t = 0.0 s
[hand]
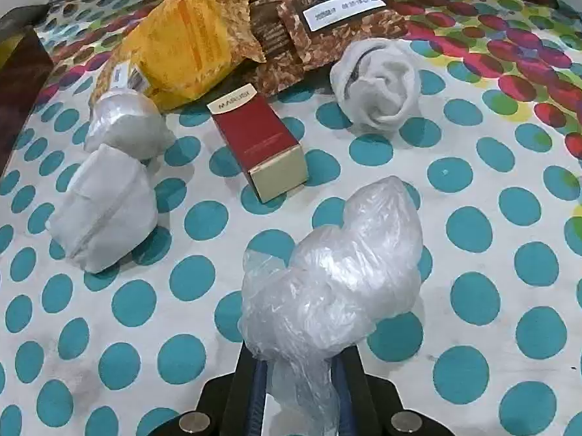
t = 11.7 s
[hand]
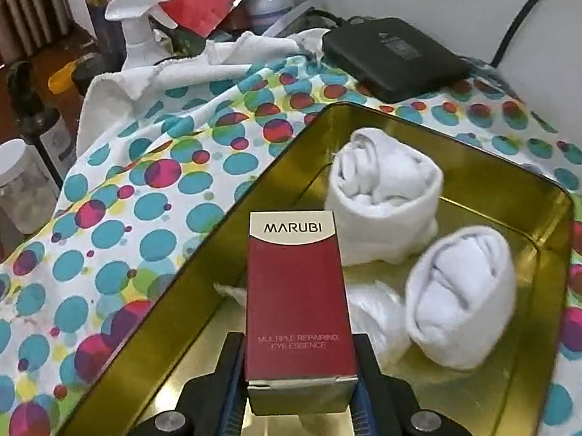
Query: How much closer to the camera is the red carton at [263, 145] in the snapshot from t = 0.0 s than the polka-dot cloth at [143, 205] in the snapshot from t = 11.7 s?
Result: 7.0 cm.
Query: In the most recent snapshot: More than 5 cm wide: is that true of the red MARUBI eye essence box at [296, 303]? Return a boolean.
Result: False
